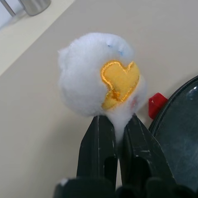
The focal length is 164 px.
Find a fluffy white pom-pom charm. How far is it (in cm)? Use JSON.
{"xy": [99, 74], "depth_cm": 7.6}
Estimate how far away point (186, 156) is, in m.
0.136
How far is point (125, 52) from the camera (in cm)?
8.2
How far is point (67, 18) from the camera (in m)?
0.375
